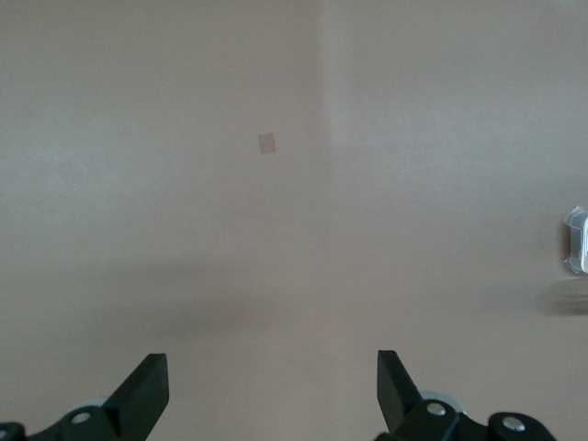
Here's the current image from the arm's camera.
**Question:** How far off is point column 204, row 338 from whoever took this picture? Answer in a sentence.
**Answer:** The depth of point column 204, row 338 is 58.4cm.

**Question:** Quick check: how far is point column 192, row 54 from point column 37, row 308? Answer in a sentence.
**Answer:** The vector from point column 192, row 54 to point column 37, row 308 has a length of 48.2cm.

**Question:** Need depth of point column 435, row 121 from the camera. Answer in a sentence.
**Answer:** The camera sees point column 435, row 121 at a depth of 55.0cm.

**Question:** Point column 177, row 411 is less than 100cm from camera, true? (yes/no)
**Answer:** Yes

**Question:** What depth would a depth sensor at the camera report for point column 116, row 34? Answer in a sentence.
**Answer:** From where the picture was taken, point column 116, row 34 is about 54.2cm away.

**Question:** If I'm looking through this camera, how far away is point column 507, row 353? Answer in a sentence.
**Answer:** The depth of point column 507, row 353 is 58.2cm.

**Question:** Point column 192, row 54 is how far from the camera? Answer in a sentence.
**Answer:** From the lens, point column 192, row 54 is about 54.4cm away.

